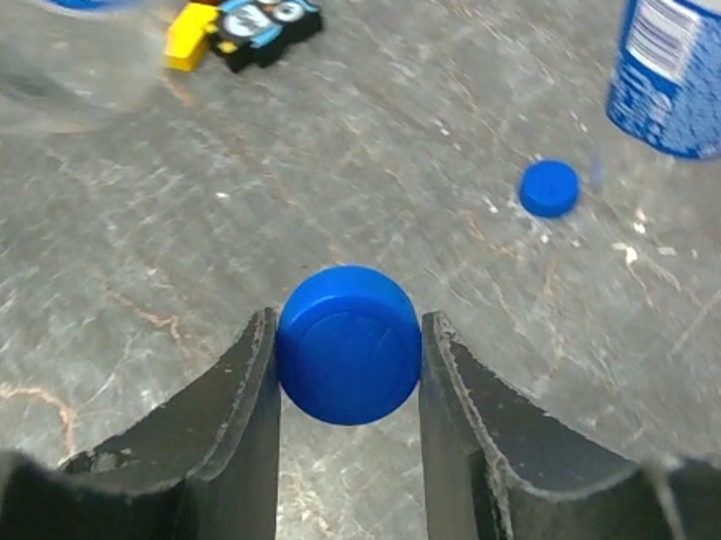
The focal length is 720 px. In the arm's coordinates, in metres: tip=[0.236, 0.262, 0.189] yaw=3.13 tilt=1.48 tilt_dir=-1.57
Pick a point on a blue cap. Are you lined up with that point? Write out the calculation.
Blue cap: pixel (348, 327)
Going straight down, the gripper lands at: (354, 323)
Gap right in the picture ≈ 0.000 m
Gap up in the picture ≈ -0.009 m
Picture right, in the arm's axes = (cos(yaw), sin(yaw)) = (cos(3.13), sin(3.13)) = (-1.000, 0.012)
Picture up, in the arm's axes = (-sin(yaw), cos(yaw)) = (-0.012, -1.000)
Move = gap right · picture right + gap up · picture up = 0.000 · (-1.000, 0.012) + (-0.009) · (-0.012, -1.000) = (0.000, 0.009) m
New position = tip + move = (0.236, 0.262) + (0.000, 0.009) = (0.236, 0.271) m
Length of the move = √(0.000² + 0.009²) = 0.009 m
Lined up (within 0.02 m)? 0.009 < 0.02, so yes
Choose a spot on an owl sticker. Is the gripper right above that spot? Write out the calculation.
Owl sticker: pixel (270, 18)
Going straight down, the gripper lands at: (354, 323)
Gap right in the picture ≈ -0.077 m
Gap up in the picture ≈ 0.304 m
Picture right, in the arm's axes = (cos(yaw), sin(yaw)) = (cos(3.13), sin(3.13)) = (-1.000, 0.012)
Picture up, in the arm's axes = (-sin(yaw), cos(yaw)) = (-0.012, -1.000)
Move = gap right · picture right + gap up · picture up = -0.077 · (-1.000, 0.012) + 0.304 · (-0.012, -1.000) = (0.073, -0.305) m
New position = tip + move = (0.236, 0.262) + (0.073, -0.305) = (0.309, -0.043) m
Length of the move = √(0.073² + (-0.305)²) = 0.314 m
Lined up (within 0.02 m)? 0.314 ≥ 0.02, so no
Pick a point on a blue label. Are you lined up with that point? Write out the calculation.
Blue label: pixel (698, 58)
Going straight down, the gripper lands at: (354, 323)
Gap right in the picture ≈ 0.118 m
Gap up in the picture ≈ 0.129 m
Picture right, in the arm's axes = (cos(yaw), sin(yaw)) = (cos(3.13), sin(3.13)) = (-1.000, 0.012)
Picture up, in the arm's axes = (-sin(yaw), cos(yaw)) = (-0.012, -1.000)
Move = gap right · picture right + gap up · picture up = 0.118 · (-1.000, 0.012) + 0.129 · (-0.012, -1.000) = (-0.120, -0.128) m
New position = tip + move = (0.236, 0.262) + (-0.120, -0.128) = (0.116, 0.134) m
Length of the move = √((-0.120)² + (-0.128)²) = 0.175 m
Lined up (within 0.02 m)? 0.175 ≥ 0.02, so no
